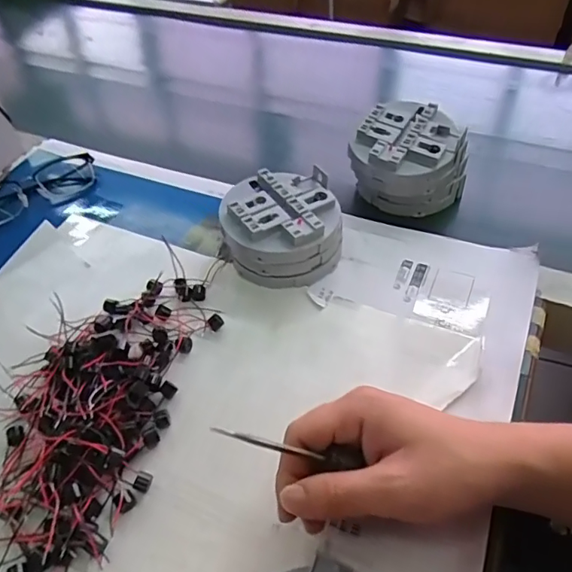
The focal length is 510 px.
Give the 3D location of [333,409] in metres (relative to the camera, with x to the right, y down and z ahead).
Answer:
(0.027, 0.070, 0.287)

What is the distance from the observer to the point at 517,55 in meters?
0.711

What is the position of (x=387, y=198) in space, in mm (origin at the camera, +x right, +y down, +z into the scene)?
(100, -86, 498)

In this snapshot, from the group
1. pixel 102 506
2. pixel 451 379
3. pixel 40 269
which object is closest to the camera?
pixel 102 506

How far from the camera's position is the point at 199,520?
0.319 meters

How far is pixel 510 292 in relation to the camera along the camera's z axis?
41.3cm

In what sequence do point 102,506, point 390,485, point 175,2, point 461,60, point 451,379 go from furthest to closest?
point 175,2 → point 461,60 → point 451,379 → point 102,506 → point 390,485

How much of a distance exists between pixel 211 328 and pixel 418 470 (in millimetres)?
206

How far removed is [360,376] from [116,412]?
0.176 metres

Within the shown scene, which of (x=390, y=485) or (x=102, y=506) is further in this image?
(x=102, y=506)

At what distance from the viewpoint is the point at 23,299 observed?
0.439 metres

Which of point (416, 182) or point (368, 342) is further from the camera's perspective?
point (416, 182)

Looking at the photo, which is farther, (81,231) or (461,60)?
(461,60)

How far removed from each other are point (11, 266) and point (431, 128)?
40.7 cm

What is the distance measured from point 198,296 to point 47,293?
13.7 centimetres

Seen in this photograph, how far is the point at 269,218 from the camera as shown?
0.425 m

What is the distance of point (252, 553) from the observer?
30.3 cm

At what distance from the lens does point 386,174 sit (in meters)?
0.470

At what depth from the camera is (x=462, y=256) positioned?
1.475 ft

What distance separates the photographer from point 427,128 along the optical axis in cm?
47.7

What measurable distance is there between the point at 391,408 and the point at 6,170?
52.2 centimetres

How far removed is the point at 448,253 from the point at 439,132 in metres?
0.119

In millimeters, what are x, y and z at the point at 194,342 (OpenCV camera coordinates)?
(-73, 45, 406)
